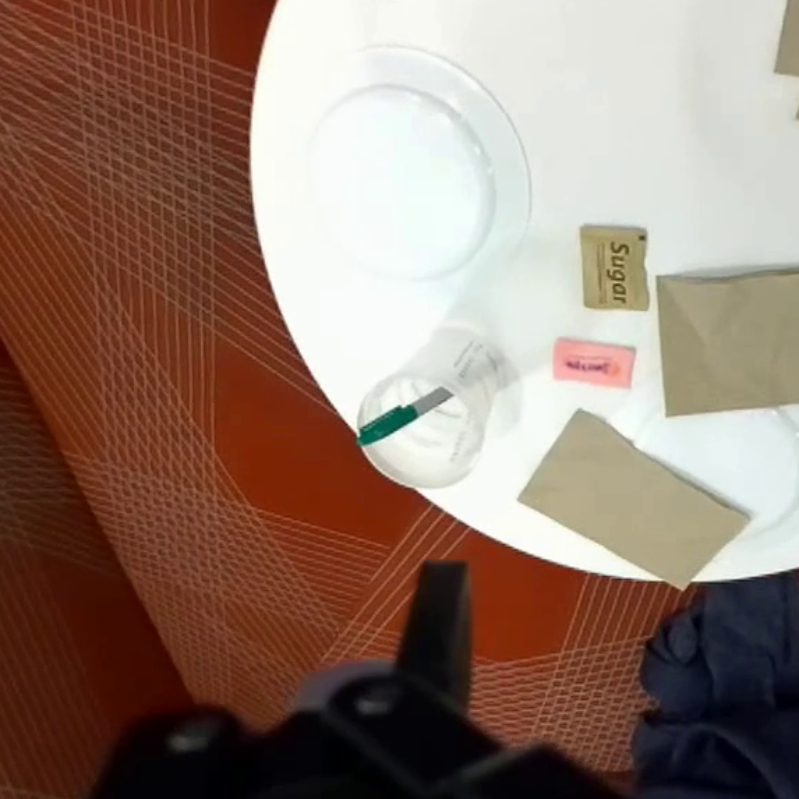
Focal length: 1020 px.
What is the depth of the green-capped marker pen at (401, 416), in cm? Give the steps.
Actual span: about 7.8 cm
Edges: (357, 441), (447, 390)
Span in the image = sqrt((447 - 357)^2 + (441 - 390)^2) = 103 px
Depth = focal length * actual span / span in the image = 1020 * 7.8 / 103 = 77.2 cm
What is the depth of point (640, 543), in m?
0.890
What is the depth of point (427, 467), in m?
0.761
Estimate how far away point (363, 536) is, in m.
1.272
